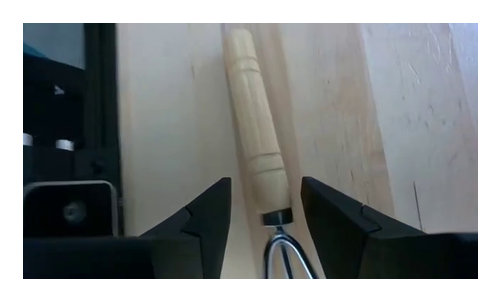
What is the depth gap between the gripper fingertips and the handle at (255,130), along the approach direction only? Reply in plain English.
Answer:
Only counting the approach direction, the handle at (255,130) is forward of the fingertip plane by 0.020m.
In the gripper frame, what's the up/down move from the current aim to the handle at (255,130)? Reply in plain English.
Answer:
In the eye-in-hand camera, the up/down gap between the gripper's aim and the handle at (255,130) is 0.023m up.
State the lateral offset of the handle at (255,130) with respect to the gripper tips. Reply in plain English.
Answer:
Measured left/right from the fingertips, the handle at (255,130) sits 0.008m left.
